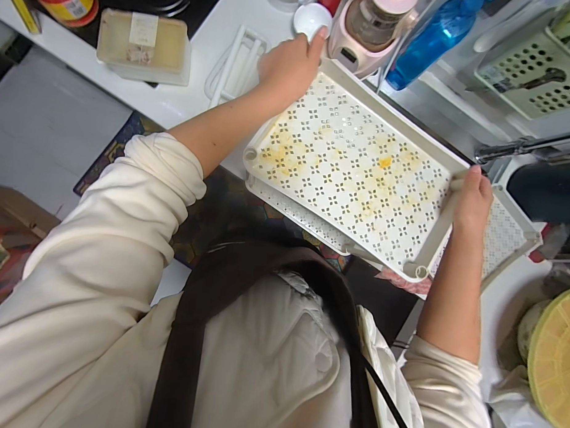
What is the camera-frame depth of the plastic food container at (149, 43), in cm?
58.5
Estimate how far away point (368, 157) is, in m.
0.386
